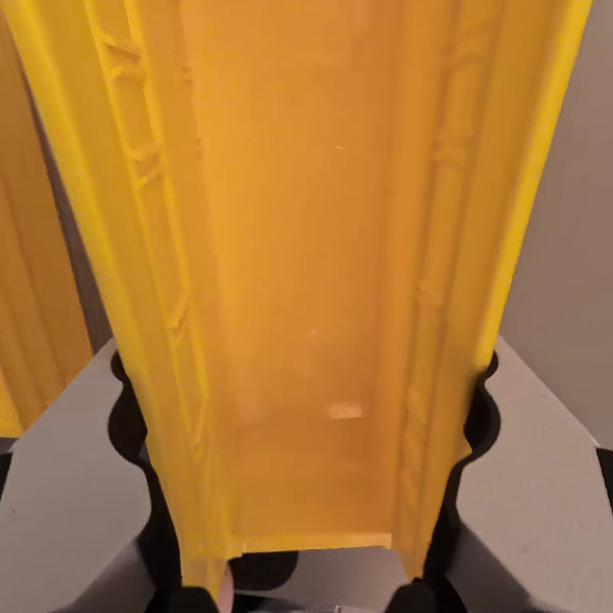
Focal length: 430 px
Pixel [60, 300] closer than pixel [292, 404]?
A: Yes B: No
B

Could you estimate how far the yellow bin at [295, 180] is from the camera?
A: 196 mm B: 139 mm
A

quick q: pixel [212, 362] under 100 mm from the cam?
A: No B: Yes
A

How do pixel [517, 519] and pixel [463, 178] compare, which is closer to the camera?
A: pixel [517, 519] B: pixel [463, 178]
A

